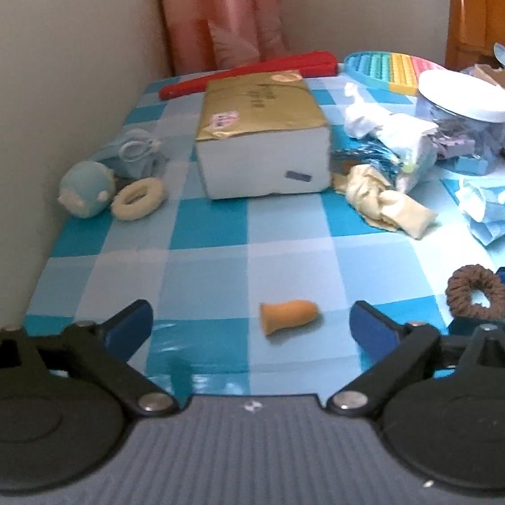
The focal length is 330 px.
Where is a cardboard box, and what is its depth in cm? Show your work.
Position in the image: (262, 138)
Edges: (196, 139), (329, 129)
Span in pixels = √((329 - 196)² + (139 - 129)²) = 133 px
True span ≈ 9.6 cm
Depth = focal length · true span / span in pixels = 330 · 9.6 / 133 = 23.8 cm
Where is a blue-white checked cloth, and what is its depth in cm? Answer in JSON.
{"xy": [203, 261], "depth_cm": 22.2}
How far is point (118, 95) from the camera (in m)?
0.405
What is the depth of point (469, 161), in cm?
26.3
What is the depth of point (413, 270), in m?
0.198
